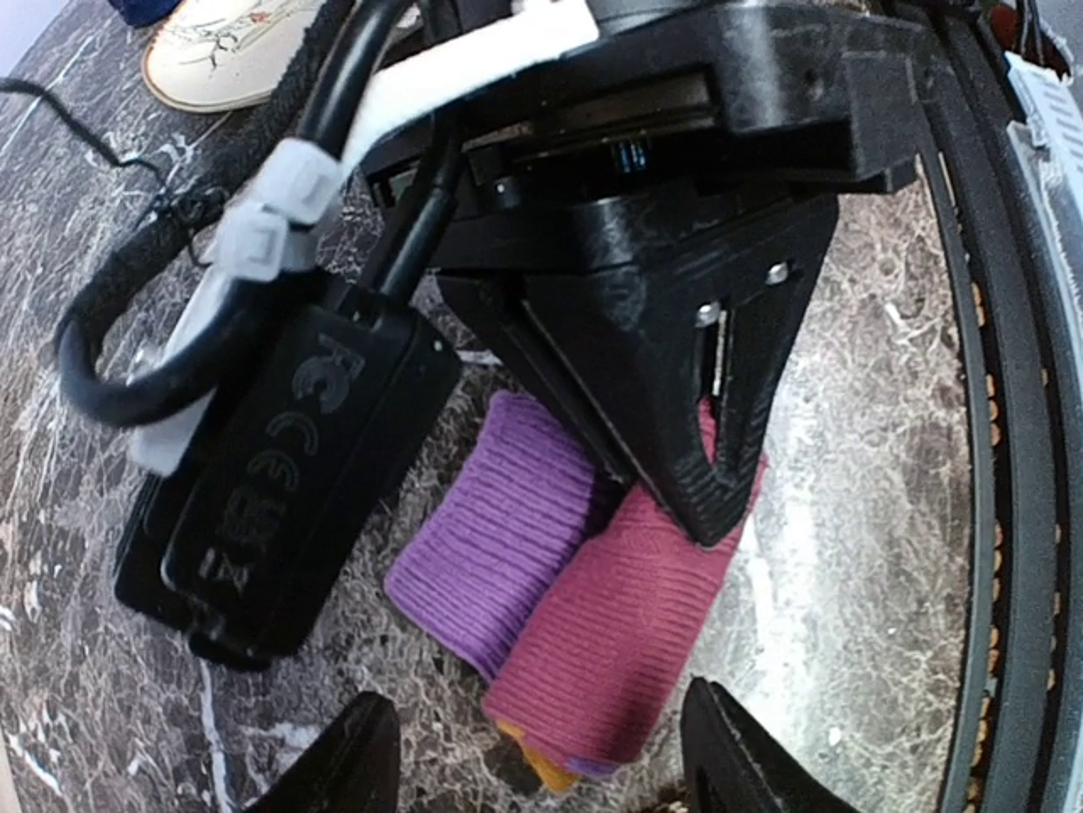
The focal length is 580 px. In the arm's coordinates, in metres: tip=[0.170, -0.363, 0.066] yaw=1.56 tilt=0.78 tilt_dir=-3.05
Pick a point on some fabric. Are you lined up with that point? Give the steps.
Fabric: pixel (588, 678)
Going straight down, the gripper lands at: (549, 696)
Error right in the image ≈ 0.008 m
Error up in the image ≈ 0.003 m
Image right, in the arm's axes = (cos(yaw), sin(yaw)) = (cos(1.56), sin(1.56)) = (0.011, 1.000)
Image up, in the arm's axes = (-sin(yaw), cos(yaw)) = (-1.000, 0.011)
Move = error right × image right + error up × image up = 0.008 × (0.011, 1.000) + 0.003 × (-1.000, 0.011) = (-0.003, 0.008) m
Goal = tip + move = (0.170, -0.363) + (-0.003, 0.008) = (0.167, -0.355) m
Distance to move = √((-0.003)² + 0.008²) = 0.009 m
Lined up (within 0.02 m)? 0.009 < 0.02, so yes
